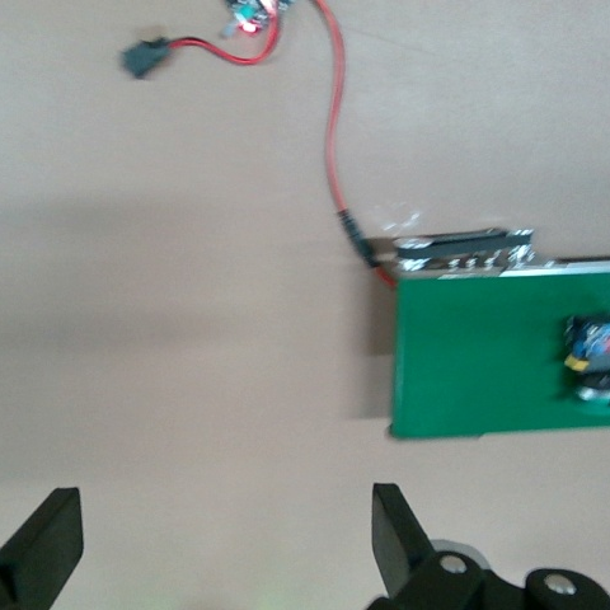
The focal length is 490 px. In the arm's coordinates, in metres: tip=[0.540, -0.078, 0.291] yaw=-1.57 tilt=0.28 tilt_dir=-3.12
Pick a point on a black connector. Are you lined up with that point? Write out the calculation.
Black connector: pixel (148, 54)
Where the gripper would land: (245, 259)
Gap right in the picture ≈ -0.070 m
Gap up in the picture ≈ 0.169 m
Picture right, in the arm's axes = (cos(yaw), sin(yaw)) = (cos(-1.57), sin(-1.57)) = (0.001, -1.000)
Picture up, in the arm's axes = (-sin(yaw), cos(yaw)) = (1.000, 0.001)
Move = gap right * picture right + gap up * picture up = -0.070 * (0.001, -1.000) + 0.169 * (1.000, 0.001) = (0.169, 0.070) m
Goal = tip + move = (0.540, -0.078) + (0.169, 0.070) = (0.709, -0.008) m
Distance to move = sqrt(0.169^2 + 0.070^2) = 0.183 m
Lined up (within 0.02 m)? 0.183 >= 0.02, so no
